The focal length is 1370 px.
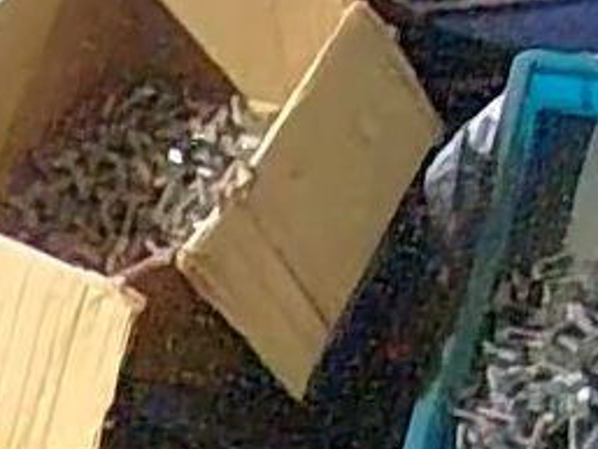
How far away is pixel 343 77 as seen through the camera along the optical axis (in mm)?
954

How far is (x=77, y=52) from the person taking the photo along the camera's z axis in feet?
3.64

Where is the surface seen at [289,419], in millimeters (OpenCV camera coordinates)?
(-6, 139, 979)

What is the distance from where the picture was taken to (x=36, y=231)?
1.10 metres

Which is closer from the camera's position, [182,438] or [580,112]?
[182,438]

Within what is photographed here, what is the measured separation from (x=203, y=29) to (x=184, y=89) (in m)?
0.06

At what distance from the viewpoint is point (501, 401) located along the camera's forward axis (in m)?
0.97

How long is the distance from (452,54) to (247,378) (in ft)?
1.34

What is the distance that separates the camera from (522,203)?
106.3cm

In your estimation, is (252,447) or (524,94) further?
(524,94)

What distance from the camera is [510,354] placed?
1.00 m

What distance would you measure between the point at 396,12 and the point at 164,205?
0.845 feet

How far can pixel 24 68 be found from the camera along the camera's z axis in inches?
43.79

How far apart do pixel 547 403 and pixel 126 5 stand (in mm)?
449

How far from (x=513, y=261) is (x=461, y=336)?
7.4 cm

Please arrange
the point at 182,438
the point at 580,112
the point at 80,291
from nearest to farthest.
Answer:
the point at 80,291 < the point at 182,438 < the point at 580,112

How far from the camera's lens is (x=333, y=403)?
3.238 ft

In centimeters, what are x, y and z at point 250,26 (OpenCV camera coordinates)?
(-3.9, -16.0, 110.9)

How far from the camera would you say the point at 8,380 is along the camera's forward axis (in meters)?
0.91

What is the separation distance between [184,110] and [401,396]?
31.6 cm

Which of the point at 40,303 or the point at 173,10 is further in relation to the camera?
the point at 173,10

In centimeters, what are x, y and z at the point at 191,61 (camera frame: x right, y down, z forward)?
(-8.8, -13.4, 113.7)

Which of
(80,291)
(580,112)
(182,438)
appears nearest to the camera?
(80,291)
